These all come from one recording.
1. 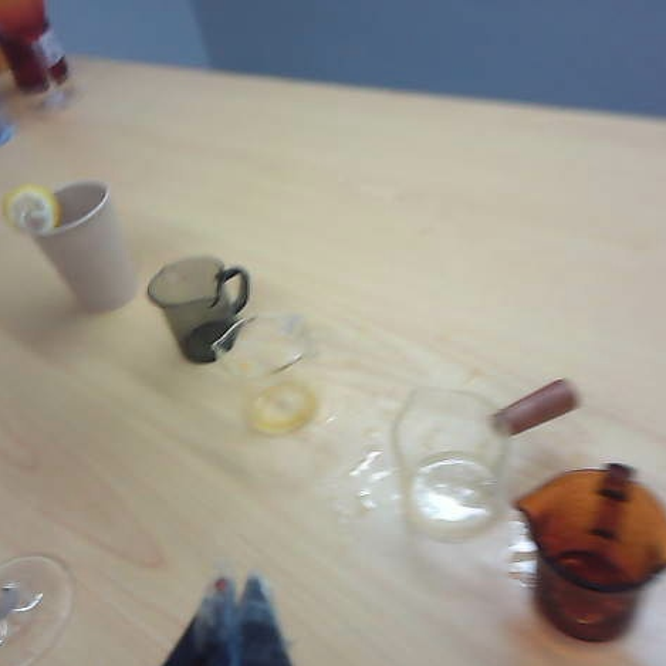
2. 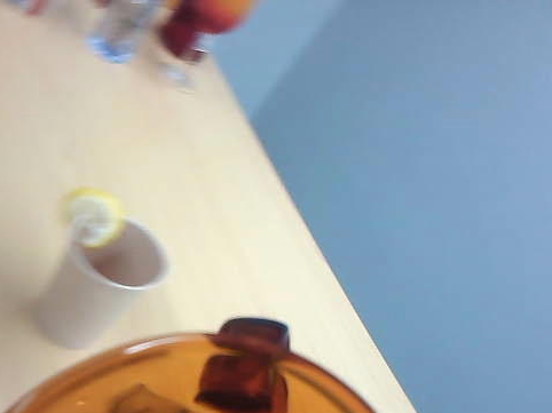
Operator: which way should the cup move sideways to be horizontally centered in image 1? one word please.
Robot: Right
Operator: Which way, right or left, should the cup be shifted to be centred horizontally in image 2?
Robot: Right
